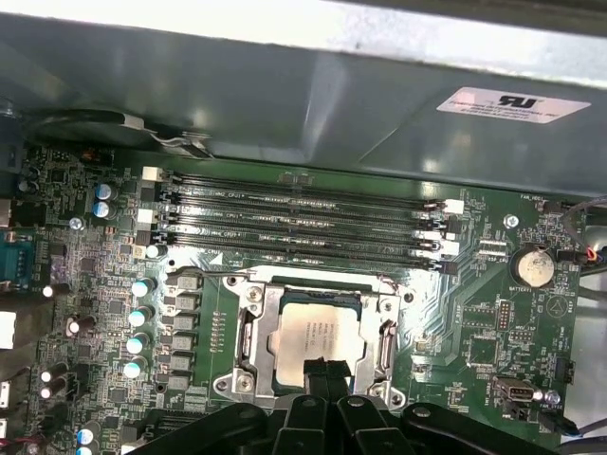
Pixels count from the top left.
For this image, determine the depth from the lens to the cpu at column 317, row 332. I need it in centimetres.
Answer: 19.4 cm
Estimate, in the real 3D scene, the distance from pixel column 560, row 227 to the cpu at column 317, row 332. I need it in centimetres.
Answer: 14.7 cm
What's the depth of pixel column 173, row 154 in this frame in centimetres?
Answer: 19.6 cm
